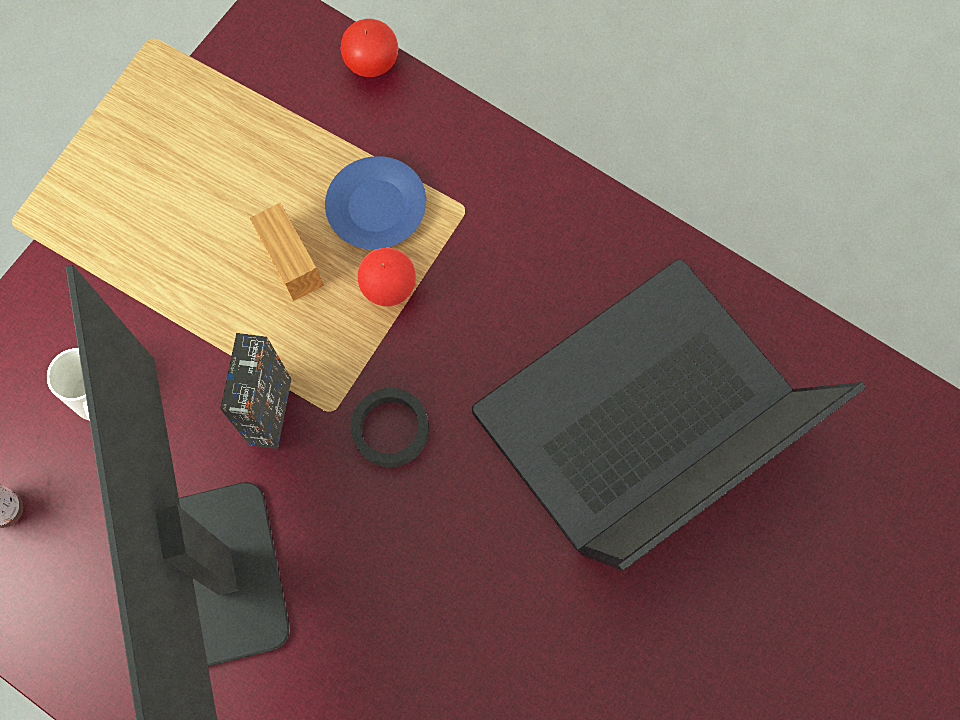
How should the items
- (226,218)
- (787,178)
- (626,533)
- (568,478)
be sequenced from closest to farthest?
1. (626,533)
2. (568,478)
3. (226,218)
4. (787,178)

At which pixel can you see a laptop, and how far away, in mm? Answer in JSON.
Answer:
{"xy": [648, 417], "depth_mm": 1794}

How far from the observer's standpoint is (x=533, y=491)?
1.773 meters

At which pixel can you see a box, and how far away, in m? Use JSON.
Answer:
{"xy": [256, 391], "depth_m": 1.660}

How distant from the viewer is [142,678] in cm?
129.7

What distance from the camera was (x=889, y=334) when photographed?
8.628ft

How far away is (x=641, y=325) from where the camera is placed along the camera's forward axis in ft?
6.018

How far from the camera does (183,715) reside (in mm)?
1421

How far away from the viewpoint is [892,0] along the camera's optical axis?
9.355 ft

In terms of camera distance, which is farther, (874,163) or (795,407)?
(874,163)

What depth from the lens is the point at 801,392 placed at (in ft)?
5.726

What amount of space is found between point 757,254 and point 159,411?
1408 millimetres

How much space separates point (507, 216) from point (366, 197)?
19.8 cm

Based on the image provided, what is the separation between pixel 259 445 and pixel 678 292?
591mm

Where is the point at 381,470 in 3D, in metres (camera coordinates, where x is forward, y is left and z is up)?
(1.801, 0.128, -0.144)

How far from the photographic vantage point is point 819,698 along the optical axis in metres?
1.689

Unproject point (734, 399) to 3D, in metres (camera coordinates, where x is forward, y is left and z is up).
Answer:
(1.796, -0.331, -0.051)

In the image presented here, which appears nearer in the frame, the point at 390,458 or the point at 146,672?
the point at 146,672

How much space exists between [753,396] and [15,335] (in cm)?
99.5
